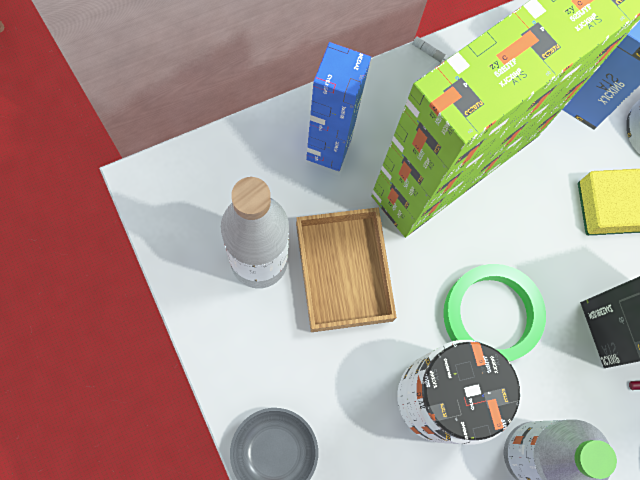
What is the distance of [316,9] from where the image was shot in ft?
4.71

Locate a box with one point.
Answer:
(493, 101)

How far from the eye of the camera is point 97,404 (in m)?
1.69

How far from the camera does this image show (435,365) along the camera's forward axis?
2.171ft

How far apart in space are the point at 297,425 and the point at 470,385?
0.20 meters

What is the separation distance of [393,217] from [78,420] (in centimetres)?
112.8

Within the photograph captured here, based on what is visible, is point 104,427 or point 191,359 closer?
point 191,359

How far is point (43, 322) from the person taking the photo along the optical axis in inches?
68.00

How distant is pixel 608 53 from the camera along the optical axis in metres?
0.67

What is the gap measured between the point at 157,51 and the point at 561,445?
96.3cm

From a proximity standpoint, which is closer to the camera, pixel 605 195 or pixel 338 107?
pixel 338 107

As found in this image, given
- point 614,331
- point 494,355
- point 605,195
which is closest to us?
point 494,355

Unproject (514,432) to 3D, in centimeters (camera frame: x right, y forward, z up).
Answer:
(19.4, 77.4, -19.2)

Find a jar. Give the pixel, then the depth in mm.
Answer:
(459, 393), 657 mm

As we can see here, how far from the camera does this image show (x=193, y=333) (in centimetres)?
79.6

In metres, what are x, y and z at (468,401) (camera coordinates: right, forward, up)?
(0.125, 0.656, -0.136)

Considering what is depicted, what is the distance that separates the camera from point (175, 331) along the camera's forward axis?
0.80m

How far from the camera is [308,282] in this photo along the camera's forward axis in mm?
786

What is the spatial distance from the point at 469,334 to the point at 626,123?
11.89 inches
